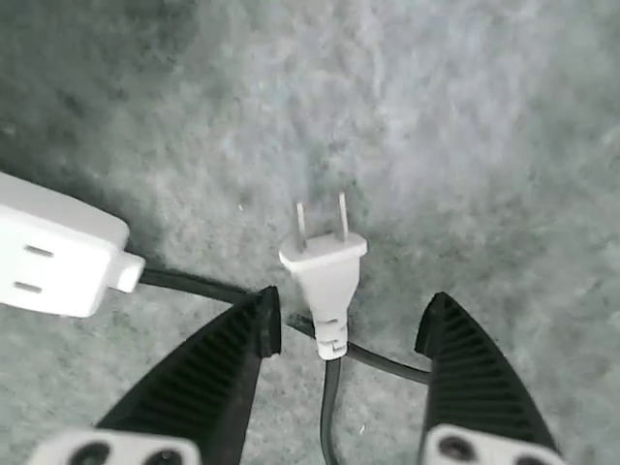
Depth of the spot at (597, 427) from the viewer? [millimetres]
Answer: 173 mm
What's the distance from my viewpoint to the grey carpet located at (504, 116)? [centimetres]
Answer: 12.7 cm
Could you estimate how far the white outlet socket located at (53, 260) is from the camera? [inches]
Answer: 4.8 in
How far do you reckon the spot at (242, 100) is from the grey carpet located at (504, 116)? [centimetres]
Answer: 7.5 cm
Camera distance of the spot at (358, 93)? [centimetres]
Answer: 12.5 cm
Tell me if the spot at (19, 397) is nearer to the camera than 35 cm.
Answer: Yes
